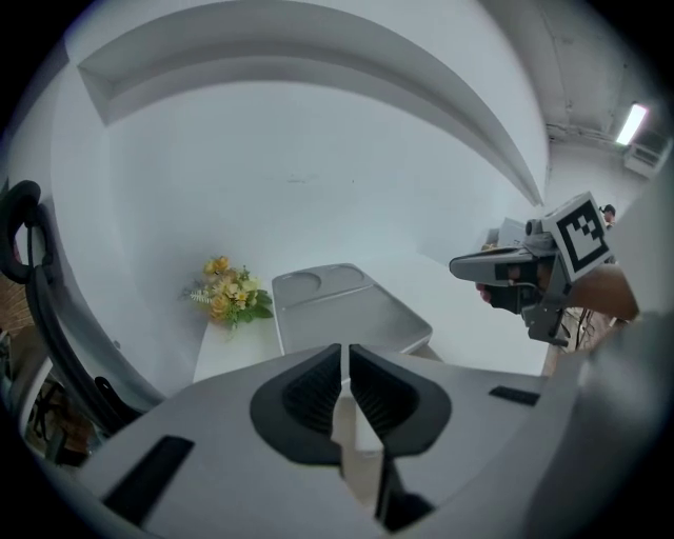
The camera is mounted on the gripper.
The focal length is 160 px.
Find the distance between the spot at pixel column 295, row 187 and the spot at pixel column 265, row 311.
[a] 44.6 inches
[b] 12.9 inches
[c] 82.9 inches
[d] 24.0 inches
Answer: b
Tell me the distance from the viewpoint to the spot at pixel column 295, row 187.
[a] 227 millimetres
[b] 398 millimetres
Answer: b
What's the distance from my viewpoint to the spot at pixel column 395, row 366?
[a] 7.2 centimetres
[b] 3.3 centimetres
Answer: a
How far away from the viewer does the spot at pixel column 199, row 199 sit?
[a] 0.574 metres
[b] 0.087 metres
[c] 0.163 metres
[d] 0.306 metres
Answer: d
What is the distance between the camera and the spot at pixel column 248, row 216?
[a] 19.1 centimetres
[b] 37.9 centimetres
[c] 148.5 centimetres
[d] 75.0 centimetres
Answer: b
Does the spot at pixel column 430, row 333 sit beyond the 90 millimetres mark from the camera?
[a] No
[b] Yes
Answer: b
